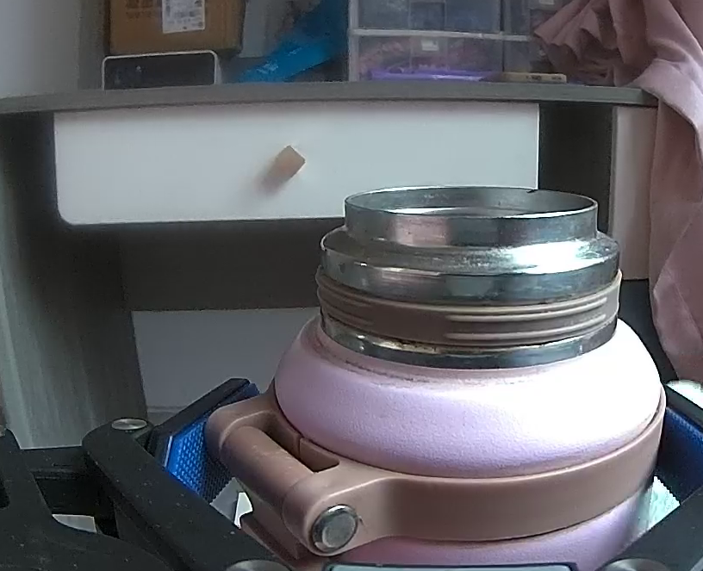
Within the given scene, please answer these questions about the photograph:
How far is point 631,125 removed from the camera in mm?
737

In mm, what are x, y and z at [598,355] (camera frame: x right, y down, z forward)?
(43, 13, 109)

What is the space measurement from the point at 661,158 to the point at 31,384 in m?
0.91

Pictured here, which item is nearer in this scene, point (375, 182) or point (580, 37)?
point (375, 182)

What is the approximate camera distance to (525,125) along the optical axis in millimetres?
733

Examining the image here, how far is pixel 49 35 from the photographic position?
1.27 m

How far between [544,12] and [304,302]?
0.78 metres

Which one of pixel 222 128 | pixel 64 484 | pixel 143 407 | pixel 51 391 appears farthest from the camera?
pixel 143 407

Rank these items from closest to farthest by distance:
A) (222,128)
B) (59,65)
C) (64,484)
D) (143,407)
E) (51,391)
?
(64,484) < (222,128) < (51,391) < (59,65) < (143,407)

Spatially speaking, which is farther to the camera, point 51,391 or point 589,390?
point 51,391

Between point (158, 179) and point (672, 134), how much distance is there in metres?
0.62

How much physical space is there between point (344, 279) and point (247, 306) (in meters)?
1.33

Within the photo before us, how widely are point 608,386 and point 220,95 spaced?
67.1 centimetres

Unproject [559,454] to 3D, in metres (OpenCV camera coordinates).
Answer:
(0.032, 0.027, 0.097)

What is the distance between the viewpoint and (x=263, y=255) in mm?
1387

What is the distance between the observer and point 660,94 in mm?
704

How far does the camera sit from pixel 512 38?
101.7 centimetres

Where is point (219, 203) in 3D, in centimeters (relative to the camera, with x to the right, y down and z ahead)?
(-15.6, -9.2, 74.9)

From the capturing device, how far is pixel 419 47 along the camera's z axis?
1.01 m

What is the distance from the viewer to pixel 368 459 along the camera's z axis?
0.348ft

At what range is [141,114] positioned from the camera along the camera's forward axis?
71.6cm

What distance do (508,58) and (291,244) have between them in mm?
602

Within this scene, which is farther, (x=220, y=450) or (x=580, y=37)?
(x=580, y=37)
